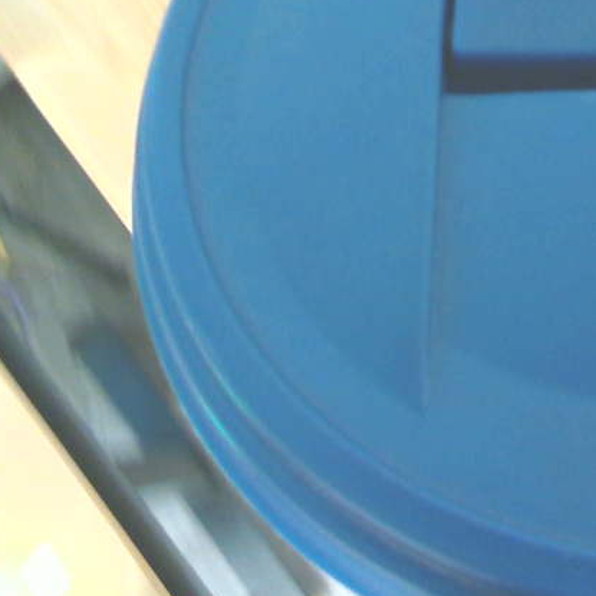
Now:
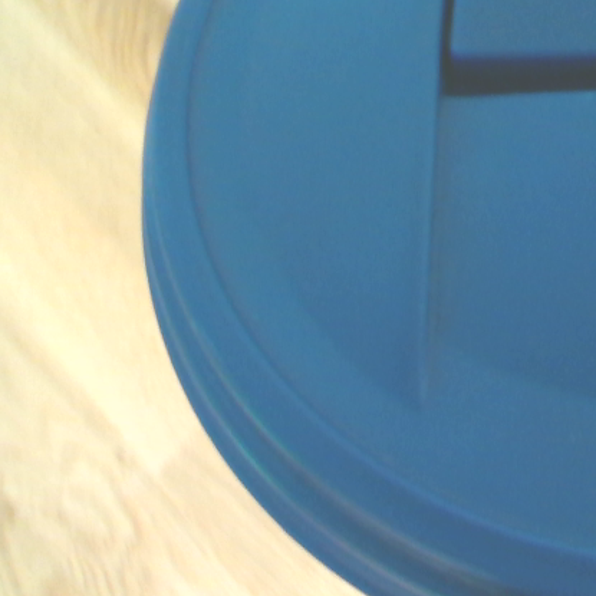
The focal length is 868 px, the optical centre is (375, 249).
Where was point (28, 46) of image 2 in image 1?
out of view
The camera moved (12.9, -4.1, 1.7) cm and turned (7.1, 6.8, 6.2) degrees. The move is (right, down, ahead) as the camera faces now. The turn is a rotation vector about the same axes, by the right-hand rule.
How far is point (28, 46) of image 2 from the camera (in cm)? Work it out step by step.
In image 1: out of view, so can't triangulate
Estimated depth: about 44.3 cm
